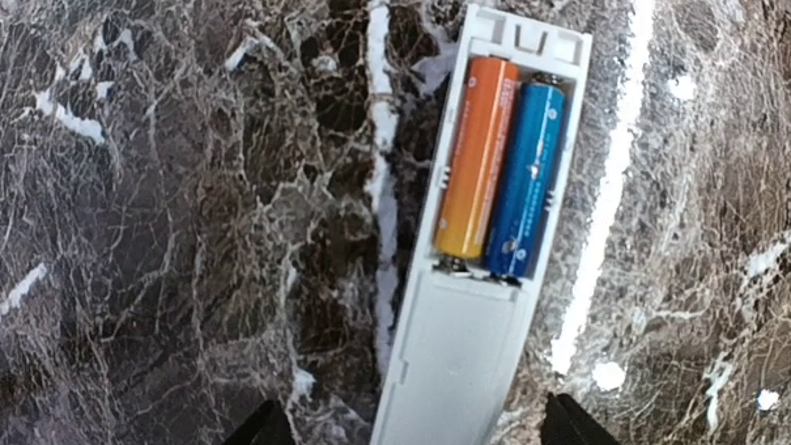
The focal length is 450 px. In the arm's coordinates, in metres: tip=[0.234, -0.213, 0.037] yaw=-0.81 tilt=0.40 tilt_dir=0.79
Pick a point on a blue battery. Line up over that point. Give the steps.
Blue battery: pixel (536, 128)
Spot straight below the gripper: (418, 415)
Error right in the picture ≈ 0.026 m
Error up in the picture ≈ 0.065 m
Picture right, in the arm's axes = (cos(yaw), sin(yaw)) = (cos(-0.81), sin(-0.81)) = (0.689, -0.724)
Picture up, in the arm's axes = (-sin(yaw), cos(yaw)) = (0.724, 0.689)
Move = error right * picture right + error up * picture up = 0.026 * (0.689, -0.724) + 0.065 * (0.724, 0.689) = (0.065, 0.026) m
Target = tip + move = (0.234, -0.213) + (0.065, 0.026) = (0.299, -0.187) m
Length of the move = sqrt(0.065^2 + 0.026^2) = 0.070 m
Lined up already (within 0.02 m)? 0.070 >= 0.02, so no
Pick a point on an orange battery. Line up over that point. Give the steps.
Orange battery: pixel (492, 76)
Spot straight below the gripper: (418, 415)
Error right in the picture ≈ 0.017 m
Error up in the picture ≈ 0.077 m
Picture right, in the arm's axes = (cos(yaw), sin(yaw)) = (cos(-0.81), sin(-0.81)) = (0.689, -0.724)
Picture up, in the arm's axes = (-sin(yaw), cos(yaw)) = (0.724, 0.689)
Move = error right * picture right + error up * picture up = 0.017 * (0.689, -0.724) + 0.077 * (0.724, 0.689) = (0.067, 0.041) m
Target = tip + move = (0.234, -0.213) + (0.067, 0.041) = (0.301, -0.172) m
Length of the move = sqrt(0.067^2 + 0.041^2) = 0.079 m
Lined up already (within 0.02 m)? 0.079 >= 0.02, so no
